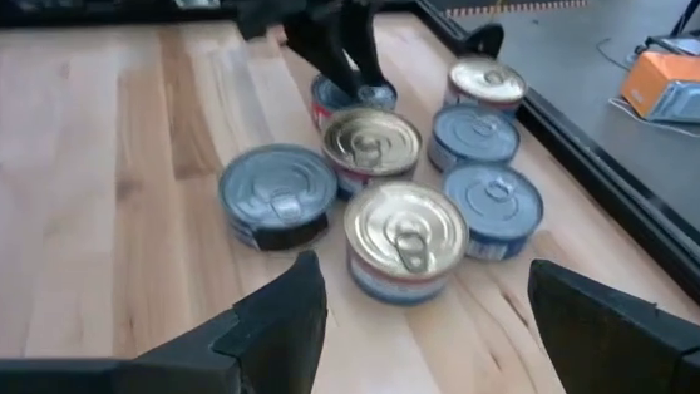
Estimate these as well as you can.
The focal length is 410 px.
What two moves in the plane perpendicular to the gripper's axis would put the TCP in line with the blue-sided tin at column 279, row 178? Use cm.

9.9 cm left, 3.6 cm down

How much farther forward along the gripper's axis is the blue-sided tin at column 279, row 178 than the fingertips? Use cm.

20.2 cm

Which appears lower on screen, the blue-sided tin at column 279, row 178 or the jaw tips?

the jaw tips

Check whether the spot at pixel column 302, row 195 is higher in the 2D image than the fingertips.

yes

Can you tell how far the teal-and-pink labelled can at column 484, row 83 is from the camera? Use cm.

43.3 cm

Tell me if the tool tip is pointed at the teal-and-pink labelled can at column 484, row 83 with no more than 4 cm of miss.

no

